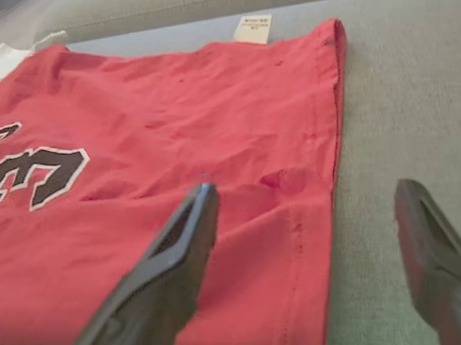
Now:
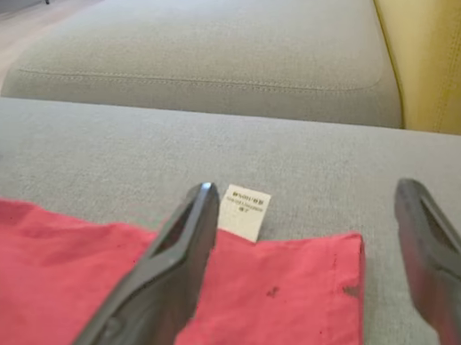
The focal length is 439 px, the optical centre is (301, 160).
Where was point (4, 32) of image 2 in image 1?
[7, 28]
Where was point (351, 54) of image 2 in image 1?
out of view
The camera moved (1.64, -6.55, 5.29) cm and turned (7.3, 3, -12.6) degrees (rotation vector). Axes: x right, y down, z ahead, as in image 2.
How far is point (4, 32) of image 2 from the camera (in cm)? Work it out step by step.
Match in image 1: (7, 28)
Lens distortion: too large to triangulate
Estimated depth: about 173.2 cm
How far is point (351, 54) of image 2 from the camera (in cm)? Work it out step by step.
Match in image 1: out of view, so can't triangulate
Estimated depth: about 62.8 cm
